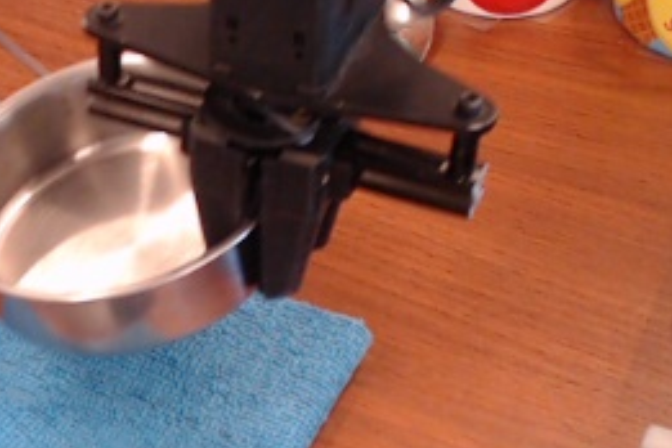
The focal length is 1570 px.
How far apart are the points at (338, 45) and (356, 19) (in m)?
0.012
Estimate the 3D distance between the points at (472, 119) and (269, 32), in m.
0.050
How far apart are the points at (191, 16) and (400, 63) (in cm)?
5.2
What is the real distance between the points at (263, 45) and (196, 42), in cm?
2.4
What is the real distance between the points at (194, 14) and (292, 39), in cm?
4.0
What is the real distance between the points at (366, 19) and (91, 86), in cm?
7.1
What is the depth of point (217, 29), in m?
0.357
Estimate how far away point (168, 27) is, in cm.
37.7
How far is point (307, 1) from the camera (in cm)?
34.0
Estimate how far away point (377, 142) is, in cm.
37.4
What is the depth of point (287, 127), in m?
0.378
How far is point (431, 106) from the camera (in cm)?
35.5
